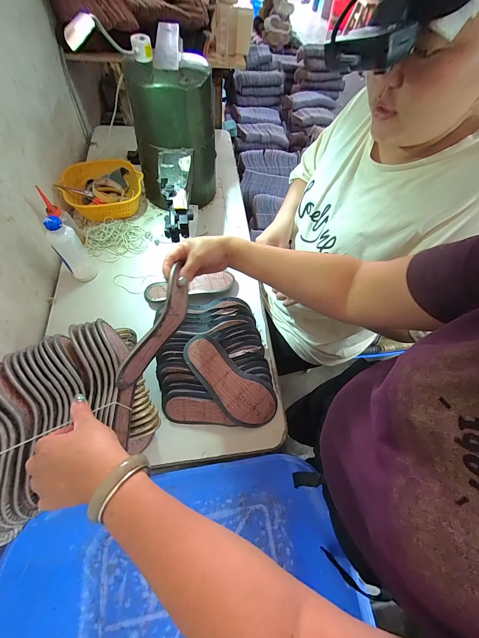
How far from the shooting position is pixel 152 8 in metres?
0.753

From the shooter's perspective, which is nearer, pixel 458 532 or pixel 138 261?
pixel 458 532

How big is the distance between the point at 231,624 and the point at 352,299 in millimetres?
352

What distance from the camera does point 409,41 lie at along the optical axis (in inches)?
10.32

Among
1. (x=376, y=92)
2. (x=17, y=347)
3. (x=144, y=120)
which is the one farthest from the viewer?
(x=144, y=120)

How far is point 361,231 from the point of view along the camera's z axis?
0.478m

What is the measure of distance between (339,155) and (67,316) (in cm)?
72.0

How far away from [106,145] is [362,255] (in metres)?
0.970

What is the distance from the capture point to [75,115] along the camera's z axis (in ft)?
2.892

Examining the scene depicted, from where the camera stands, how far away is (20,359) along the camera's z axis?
38.4 cm

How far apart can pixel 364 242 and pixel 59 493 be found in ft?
1.898

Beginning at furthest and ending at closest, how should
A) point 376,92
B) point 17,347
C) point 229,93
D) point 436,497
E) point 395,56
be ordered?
point 229,93, point 17,347, point 376,92, point 395,56, point 436,497

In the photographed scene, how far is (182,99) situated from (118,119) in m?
0.693

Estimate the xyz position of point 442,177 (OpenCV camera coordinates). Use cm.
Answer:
(31.7, -22.2, 40.1)

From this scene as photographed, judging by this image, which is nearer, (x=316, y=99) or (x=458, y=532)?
(x=458, y=532)

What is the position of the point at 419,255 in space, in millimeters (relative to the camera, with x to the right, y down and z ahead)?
(202, -72, 289)

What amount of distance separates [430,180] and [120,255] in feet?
2.327

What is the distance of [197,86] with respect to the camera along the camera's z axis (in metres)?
0.583

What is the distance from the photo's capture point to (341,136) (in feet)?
1.774

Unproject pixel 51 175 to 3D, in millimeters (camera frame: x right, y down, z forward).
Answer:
(-517, -395, 704)

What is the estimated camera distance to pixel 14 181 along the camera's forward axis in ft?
1.832

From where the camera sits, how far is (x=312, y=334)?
66.6 centimetres

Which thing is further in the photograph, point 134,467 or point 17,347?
point 17,347
